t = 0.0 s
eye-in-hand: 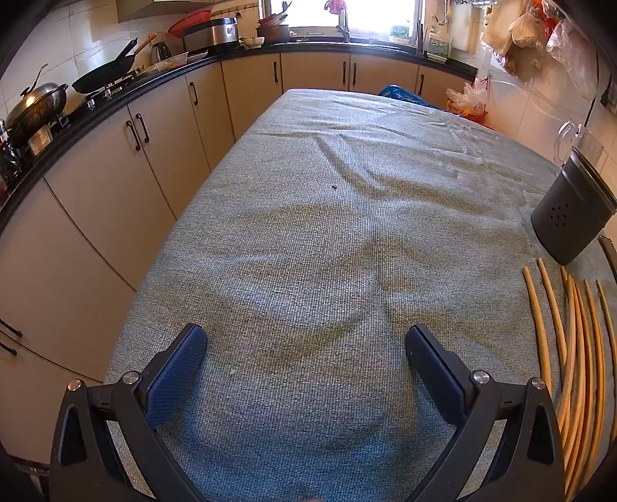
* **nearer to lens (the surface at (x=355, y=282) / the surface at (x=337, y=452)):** The surface at (x=337, y=452)
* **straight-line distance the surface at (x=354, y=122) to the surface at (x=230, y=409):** 316 millimetres
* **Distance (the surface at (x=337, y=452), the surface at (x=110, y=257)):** 854 millimetres
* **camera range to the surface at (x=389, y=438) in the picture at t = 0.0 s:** 80 millimetres
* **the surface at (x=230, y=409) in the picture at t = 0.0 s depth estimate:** 88 millimetres
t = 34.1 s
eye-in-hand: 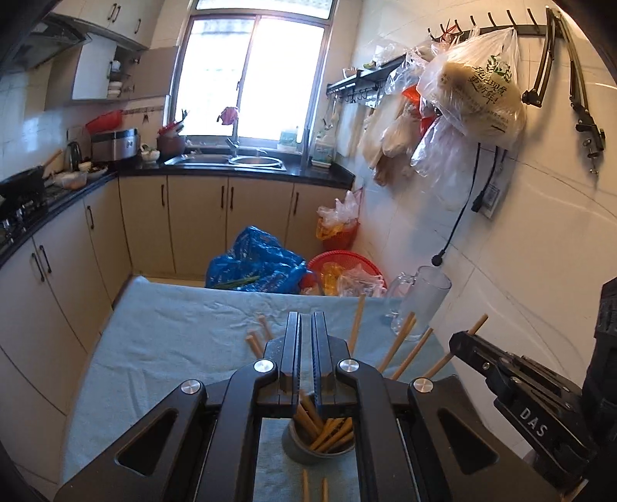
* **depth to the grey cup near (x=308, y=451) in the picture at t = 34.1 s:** 179 millimetres
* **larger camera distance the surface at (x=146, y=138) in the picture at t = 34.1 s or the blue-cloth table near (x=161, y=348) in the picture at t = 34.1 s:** The surface at (x=146, y=138) in the picture at t = 34.1 s
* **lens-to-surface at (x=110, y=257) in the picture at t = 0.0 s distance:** 594 millimetres
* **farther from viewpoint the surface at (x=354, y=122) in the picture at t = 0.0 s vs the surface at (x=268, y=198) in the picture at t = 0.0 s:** The surface at (x=354, y=122) in the picture at t = 0.0 s
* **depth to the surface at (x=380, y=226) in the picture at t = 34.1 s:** 1021 millimetres
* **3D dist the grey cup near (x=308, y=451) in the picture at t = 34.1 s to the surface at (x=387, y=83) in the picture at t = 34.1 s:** 954 millimetres
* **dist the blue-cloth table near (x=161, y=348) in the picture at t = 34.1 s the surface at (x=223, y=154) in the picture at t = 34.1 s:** 1509 millimetres
